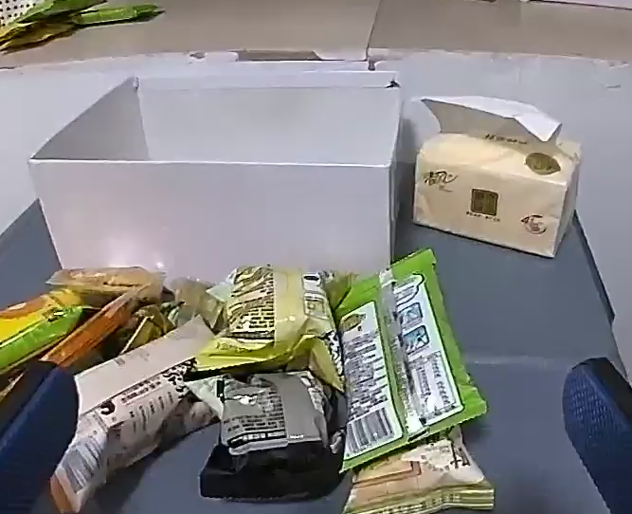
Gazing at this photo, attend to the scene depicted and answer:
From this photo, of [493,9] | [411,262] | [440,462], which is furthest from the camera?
[493,9]

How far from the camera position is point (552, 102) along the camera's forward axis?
1.874ft

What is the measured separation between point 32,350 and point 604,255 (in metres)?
0.64

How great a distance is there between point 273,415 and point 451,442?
3.71 inches

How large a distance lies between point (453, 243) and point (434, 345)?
0.21 meters

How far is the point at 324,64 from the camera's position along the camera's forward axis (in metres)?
0.59

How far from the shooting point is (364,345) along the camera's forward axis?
0.34 metres

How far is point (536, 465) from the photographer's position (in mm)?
316

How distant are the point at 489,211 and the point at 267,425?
28.4 cm

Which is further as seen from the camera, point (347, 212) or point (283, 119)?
point (283, 119)

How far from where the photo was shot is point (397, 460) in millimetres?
290

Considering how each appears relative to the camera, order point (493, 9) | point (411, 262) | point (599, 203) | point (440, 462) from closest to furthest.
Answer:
point (440, 462) < point (411, 262) < point (599, 203) < point (493, 9)

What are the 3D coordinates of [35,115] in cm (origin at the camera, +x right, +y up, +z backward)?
(-36.8, 17.8, -68.4)

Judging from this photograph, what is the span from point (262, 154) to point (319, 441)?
0.38 m

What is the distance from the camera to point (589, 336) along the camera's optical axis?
400mm

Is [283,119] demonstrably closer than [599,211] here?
Yes

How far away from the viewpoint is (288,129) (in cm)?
58.6

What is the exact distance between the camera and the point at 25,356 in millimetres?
331

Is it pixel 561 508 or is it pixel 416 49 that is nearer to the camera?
pixel 561 508

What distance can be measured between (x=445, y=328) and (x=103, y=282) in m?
0.24

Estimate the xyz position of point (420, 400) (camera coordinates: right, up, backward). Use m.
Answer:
(0.053, -0.074, -0.290)

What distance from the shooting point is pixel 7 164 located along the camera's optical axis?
73.7 cm

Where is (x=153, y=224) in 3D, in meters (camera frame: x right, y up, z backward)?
(-0.123, 0.024, -0.433)
